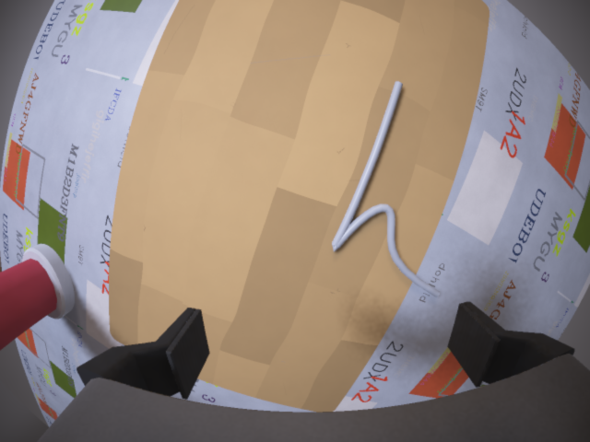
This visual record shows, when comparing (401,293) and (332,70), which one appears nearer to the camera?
(332,70)

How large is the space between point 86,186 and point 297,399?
297 millimetres

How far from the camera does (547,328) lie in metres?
0.214

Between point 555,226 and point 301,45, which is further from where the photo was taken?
point 555,226

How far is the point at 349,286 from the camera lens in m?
0.204

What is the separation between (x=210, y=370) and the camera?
0.231 metres

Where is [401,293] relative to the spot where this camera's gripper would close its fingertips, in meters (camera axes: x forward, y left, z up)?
(0.119, -0.075, -0.020)

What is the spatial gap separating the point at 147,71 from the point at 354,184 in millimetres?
190

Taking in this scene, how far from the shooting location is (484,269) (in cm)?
19.8

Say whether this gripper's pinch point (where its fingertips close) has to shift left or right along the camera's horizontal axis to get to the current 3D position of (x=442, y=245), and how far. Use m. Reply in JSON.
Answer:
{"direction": "right", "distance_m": 0.106}

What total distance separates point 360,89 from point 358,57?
0.085 feet

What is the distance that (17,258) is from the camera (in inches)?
8.64

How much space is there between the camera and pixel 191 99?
177 mm

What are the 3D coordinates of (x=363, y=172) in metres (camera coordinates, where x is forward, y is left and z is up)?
(0.181, -0.048, 0.034)

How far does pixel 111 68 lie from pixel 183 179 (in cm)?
13.2

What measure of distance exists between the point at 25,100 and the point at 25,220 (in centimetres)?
14.5

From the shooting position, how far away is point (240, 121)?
18.0 centimetres

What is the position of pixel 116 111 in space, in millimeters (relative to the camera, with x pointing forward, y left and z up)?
(180, 153, 94)

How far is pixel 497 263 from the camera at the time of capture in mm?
197

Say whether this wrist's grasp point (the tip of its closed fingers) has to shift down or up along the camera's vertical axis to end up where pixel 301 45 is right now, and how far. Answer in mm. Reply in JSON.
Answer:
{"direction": "up", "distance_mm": 168}

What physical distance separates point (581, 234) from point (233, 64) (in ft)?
1.343

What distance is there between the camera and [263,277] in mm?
205

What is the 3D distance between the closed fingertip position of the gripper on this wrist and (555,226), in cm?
28.2

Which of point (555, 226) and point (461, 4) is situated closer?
point (461, 4)

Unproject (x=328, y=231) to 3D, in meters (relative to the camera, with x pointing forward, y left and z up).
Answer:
(0.195, -0.025, -0.008)
